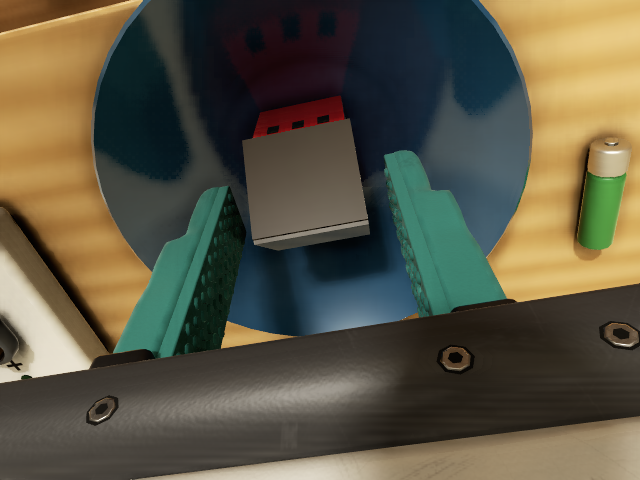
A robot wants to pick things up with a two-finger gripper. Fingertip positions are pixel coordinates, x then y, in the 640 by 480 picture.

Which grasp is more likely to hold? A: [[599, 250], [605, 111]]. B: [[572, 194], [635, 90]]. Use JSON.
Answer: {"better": "A", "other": "finger_hits_object"}

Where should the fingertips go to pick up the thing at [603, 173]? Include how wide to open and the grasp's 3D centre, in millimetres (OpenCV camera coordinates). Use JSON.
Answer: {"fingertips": [[553, 197], [638, 182]], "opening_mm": 36, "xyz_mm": [120, -22, 194]}

